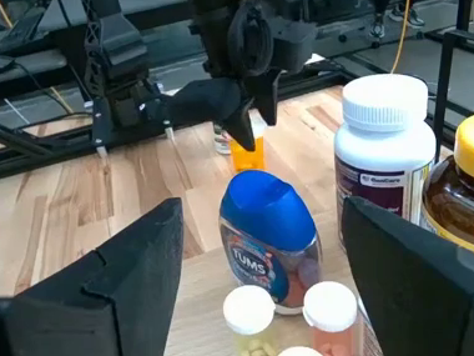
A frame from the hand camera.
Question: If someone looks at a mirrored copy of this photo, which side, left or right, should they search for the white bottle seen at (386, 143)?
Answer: left

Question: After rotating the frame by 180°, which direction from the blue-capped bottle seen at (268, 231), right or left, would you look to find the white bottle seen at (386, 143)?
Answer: left

